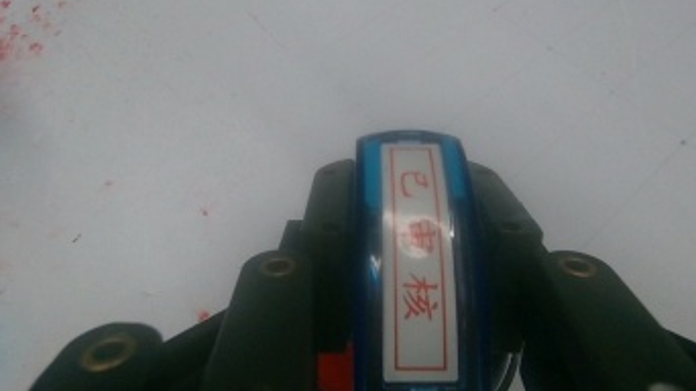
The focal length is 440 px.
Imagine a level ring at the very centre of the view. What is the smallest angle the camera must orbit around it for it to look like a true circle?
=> 28°.
